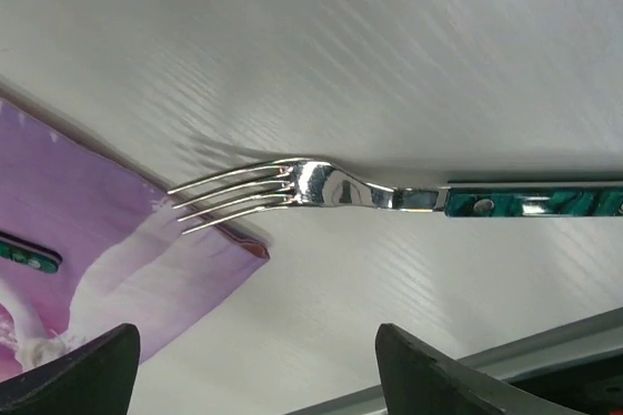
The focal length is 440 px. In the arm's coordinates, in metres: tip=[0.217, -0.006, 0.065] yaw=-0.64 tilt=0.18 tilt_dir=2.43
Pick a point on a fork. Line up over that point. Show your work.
Fork: pixel (291, 182)
Where the gripper would land: (281, 222)
Gap right in the picture ≈ 0.003 m
Gap up in the picture ≈ 0.023 m
Picture right, in the arm's axes = (cos(yaw), sin(yaw)) = (cos(-0.64), sin(-0.64)) = (0.802, -0.597)
Picture up, in the arm's axes = (-sin(yaw), cos(yaw)) = (0.597, 0.802)
Move = gap right * picture right + gap up * picture up = 0.003 * (0.802, -0.597) + 0.023 * (0.597, 0.802) = (0.016, 0.017) m
Goal = tip + move = (0.217, -0.006) + (0.016, 0.017) = (0.233, 0.011) m
Length of the move = sqrt(0.016^2 + 0.017^2) = 0.023 m
Already lined up (within 0.02 m)? 0.023 >= 0.02, so no
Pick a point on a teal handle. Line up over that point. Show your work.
Teal handle: pixel (465, 201)
Where the gripper would land: (281, 222)
Gap right in the picture ≈ 0.064 m
Gap up in the picture ≈ 0.031 m
Picture right, in the arm's axes = (cos(yaw), sin(yaw)) = (cos(-0.64), sin(-0.64)) = (0.802, -0.597)
Picture up, in the arm's axes = (-sin(yaw), cos(yaw)) = (0.597, 0.802)
Move = gap right * picture right + gap up * picture up = 0.064 * (0.802, -0.597) + 0.031 * (0.597, 0.802) = (0.070, -0.013) m
Goal = tip + move = (0.217, -0.006) + (0.070, -0.013) = (0.287, -0.019) m
Length of the move = sqrt(0.070^2 + (-0.013)^2) = 0.071 m
Already lined up (within 0.02 m)? 0.071 >= 0.02, so no
